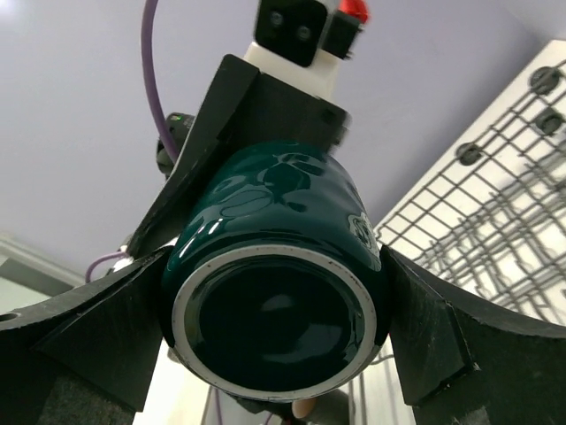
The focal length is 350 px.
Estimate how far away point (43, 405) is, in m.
0.070
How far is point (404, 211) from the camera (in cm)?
70.3
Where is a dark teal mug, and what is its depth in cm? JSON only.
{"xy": [276, 289], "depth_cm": 10.9}
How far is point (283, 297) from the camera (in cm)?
11.0
